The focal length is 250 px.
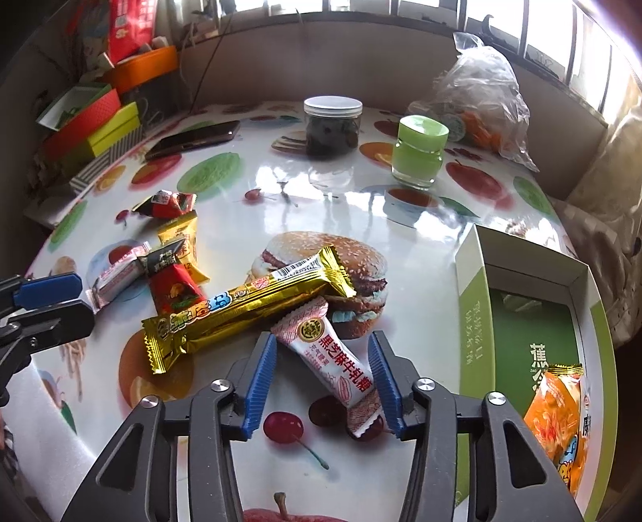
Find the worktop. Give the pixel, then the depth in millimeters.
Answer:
[341, 209], 207 millimeters

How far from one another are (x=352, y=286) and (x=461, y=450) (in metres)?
0.118

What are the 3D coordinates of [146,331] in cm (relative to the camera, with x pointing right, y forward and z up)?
(-10.7, 12.2, -3.6)

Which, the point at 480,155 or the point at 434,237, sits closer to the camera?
the point at 434,237

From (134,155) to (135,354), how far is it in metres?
0.414

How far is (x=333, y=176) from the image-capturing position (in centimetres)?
23.9

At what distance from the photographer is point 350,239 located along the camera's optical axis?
0.609 ft

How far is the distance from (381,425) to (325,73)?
57.9 centimetres

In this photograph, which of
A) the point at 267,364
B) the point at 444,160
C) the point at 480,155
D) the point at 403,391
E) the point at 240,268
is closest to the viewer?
the point at 403,391

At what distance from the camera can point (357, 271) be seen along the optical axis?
16.8 cm

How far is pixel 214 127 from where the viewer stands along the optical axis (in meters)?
0.332

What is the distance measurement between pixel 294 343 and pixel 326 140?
240 millimetres

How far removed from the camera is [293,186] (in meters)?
0.228

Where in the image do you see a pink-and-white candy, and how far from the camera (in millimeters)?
(335, 359), 113 millimeters

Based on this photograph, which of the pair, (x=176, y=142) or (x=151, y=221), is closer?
(x=151, y=221)

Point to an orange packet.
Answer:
(560, 418)

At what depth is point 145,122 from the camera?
0.409 meters

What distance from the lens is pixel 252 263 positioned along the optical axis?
173 mm

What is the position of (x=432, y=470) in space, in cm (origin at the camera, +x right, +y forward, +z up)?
(2.7, 4.1, -4.7)

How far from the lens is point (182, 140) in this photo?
1.025 ft

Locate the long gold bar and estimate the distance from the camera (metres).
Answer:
(245, 307), 0.125 metres
